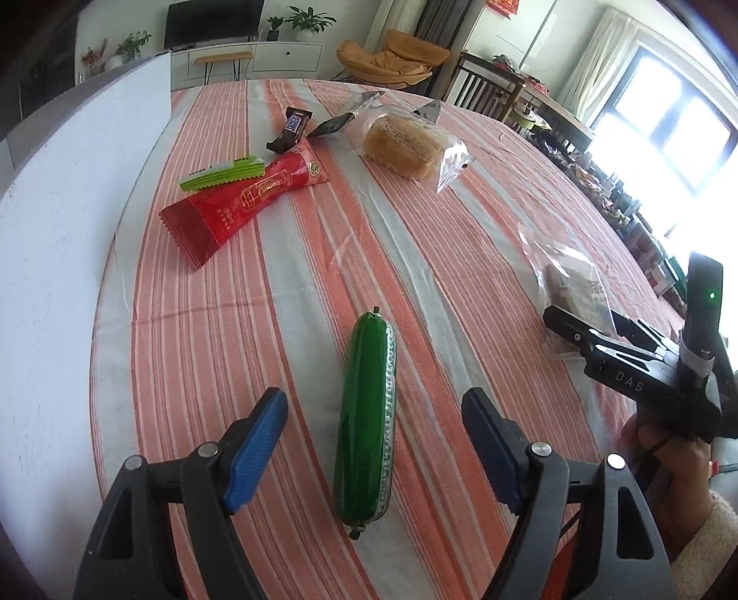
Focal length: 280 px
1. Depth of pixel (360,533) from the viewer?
90 millimetres
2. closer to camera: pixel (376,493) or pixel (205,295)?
pixel (376,493)
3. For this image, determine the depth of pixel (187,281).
137 millimetres
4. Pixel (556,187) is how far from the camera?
431 millimetres
